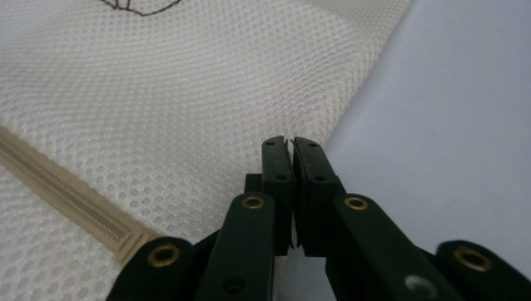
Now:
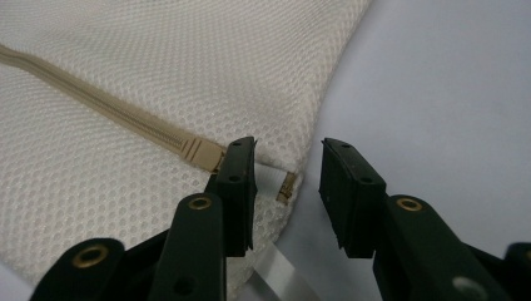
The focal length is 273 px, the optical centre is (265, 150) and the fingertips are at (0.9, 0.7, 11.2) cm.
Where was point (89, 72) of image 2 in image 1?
[13, 116]
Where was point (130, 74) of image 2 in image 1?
[71, 127]
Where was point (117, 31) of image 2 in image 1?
[66, 62]
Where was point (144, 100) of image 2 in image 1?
[84, 167]
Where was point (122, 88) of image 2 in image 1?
[55, 145]
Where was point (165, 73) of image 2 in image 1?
[110, 125]
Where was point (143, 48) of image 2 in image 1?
[94, 87]
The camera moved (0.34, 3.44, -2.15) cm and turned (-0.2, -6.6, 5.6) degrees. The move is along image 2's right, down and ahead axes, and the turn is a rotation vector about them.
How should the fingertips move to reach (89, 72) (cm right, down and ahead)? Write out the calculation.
In image 1: (13, 116)
Lens distortion: small
With the camera's turn undone = (13, 116) rotated by (0.2, 6.6, -5.6) degrees = (64, 139)
Shift in y = 139 - 72 = 67 px
Pixels from centre = 139 - 150 = -11 px
Depth = (focal length * move down - pixels from centre * move ahead) / shift = (273 * 3.44 - (-11) * (-2.15)) / 67 = (939.12 - 23.65) / 67 = 915.47 / 67 = 13.7 cm
Right of the camera = (x - centre x) * depth / focal length = (89 - 265) * 13.7 / 273 = -8.8 cm
Down from the camera = (y - centre y) * depth / focal length = (72 - 150) * 13.7 / 273 = -3.9 cm
From the fingertips = (right, down, depth) - fingertips = (-8.8, -3.9, 13.7) - (0.9, 0.7, 11.2) = (-9.7, -4.6, 2.5) cm
Would the fingertips close on that exact spot? no
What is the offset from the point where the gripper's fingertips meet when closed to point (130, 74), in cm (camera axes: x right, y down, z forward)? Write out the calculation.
In image 1: (71, 127)
Lens distortion: small
With the camera's turn undone = (71, 127) rotated by (0.2, 6.6, -5.6) degrees = (114, 144)
Shift in y = 144 - 74 = 70 px
Pixels from centre = 144 - 150 = -6 px
Depth = (focal length * move down - pixels from centre * move ahead) / shift = (273 * 3.44 - (-6) * (-2.15)) / 70 = (939.12 - 12.9) / 70 = 926.22 / 70 = 13.2 cm
Right of the camera = (x - centre x) * depth / focal length = (130 - 265) * 13.2 / 273 = -6.5 cm
Down from the camera = (y - centre y) * depth / focal length = (74 - 150) * 13.2 / 273 = -3.7 cm
From the fingertips = (right, down, depth) - fingertips = (-6.5, -3.7, 13.2) - (0.9, 0.7, 11.2) = (-7.4, -4.4, 2.0) cm
Would the fingertips close on that exact spot? no
